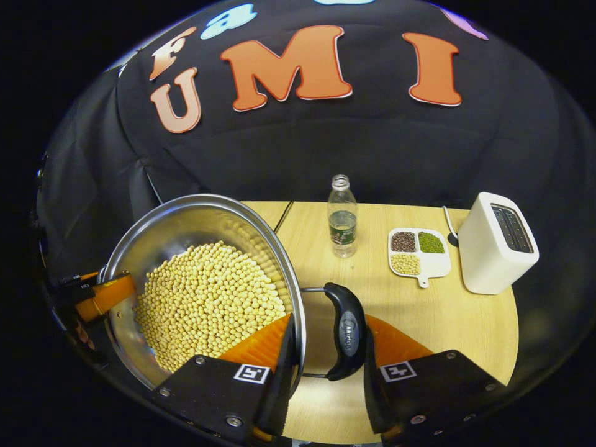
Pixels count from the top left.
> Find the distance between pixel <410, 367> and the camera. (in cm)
5.4 cm
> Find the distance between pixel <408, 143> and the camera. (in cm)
47.3 cm
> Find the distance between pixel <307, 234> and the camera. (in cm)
55.5 cm
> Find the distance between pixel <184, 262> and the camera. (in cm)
23.3 cm
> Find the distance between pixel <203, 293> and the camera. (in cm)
20.3 cm
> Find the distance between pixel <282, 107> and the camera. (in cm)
47.5 cm
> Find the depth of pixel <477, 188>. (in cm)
47.5 cm
